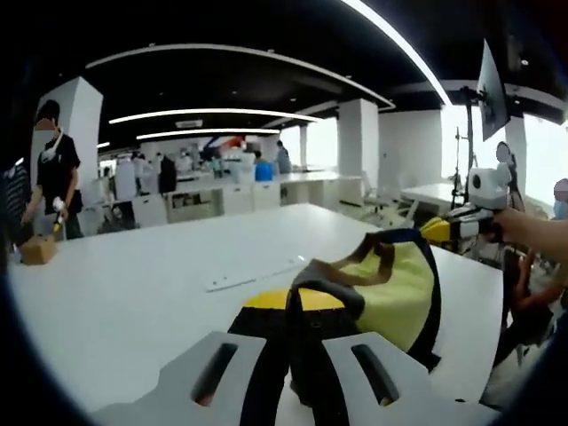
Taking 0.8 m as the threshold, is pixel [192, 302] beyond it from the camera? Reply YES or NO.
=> NO
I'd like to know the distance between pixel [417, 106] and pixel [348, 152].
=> ~2.20 m
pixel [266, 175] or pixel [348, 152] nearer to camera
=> pixel [266, 175]
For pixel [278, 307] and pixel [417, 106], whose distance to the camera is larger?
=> pixel [417, 106]
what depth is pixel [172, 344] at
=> ~0.22 m
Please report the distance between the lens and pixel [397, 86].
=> ~2.83 m
